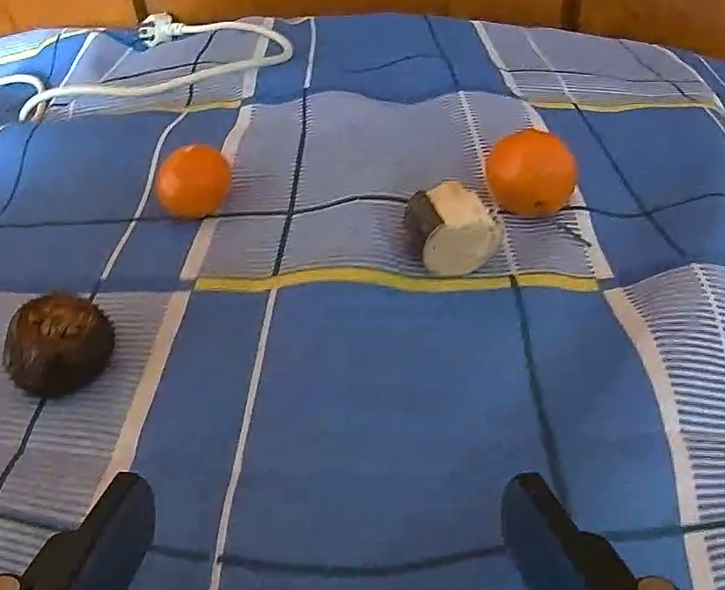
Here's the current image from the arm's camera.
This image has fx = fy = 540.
The surface at (266,187) is less than 5.9 inches from camera, true? -> no
What depth would a depth sensor at the camera report for the surface at (486,257)? -> 8.0 inches
quick check: the white-faced cut stub at (453,230) or the dark round fruit at (59,344) closer to cam? -> the dark round fruit
Give me the depth of the surface at (288,364). -> 7.0 inches
Give the depth of the surface at (139,588) relative to the camera. -> 4.7 inches
What is the depth value of the surface at (579,455)? -> 5.7 inches
From the camera, how far is the surface at (554,564)? -> 3.2 inches
camera to the surface at (404,323) distance pls -> 7.4 inches
